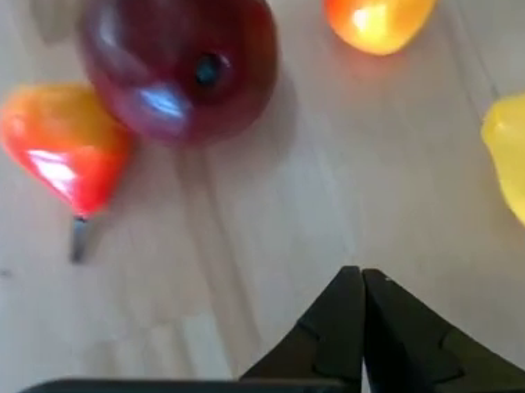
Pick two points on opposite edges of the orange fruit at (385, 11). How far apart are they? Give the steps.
Actual size: about 2.8 cm
Opposite edges: (324, 11), (432, 11)
Size in the image = 432 - 324 = 108 px
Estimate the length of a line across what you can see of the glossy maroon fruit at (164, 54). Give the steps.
Actual size: about 4.4 cm
Opposite edges: (82, 54), (277, 54)
Size in the image = 277 - 82 = 195 px
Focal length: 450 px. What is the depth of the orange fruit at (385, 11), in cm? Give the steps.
Depth = focal length * actual size / size in the image = 450 * 2.8 / 108 = 11.7 cm
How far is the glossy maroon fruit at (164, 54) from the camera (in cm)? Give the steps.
Depth = focal length * actual size / size in the image = 450 * 4.4 / 195 = 10.2 cm
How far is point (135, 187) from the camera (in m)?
0.133
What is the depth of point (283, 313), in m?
0.125
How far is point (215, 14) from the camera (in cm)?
9.4
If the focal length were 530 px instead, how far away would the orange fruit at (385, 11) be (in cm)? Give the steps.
Depth = focal length * actual size / size in the image = 530 * 2.8 / 108 = 13.7 cm
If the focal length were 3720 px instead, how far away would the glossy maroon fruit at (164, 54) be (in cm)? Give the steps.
Depth = focal length * actual size / size in the image = 3720 * 4.4 / 195 = 83.9 cm
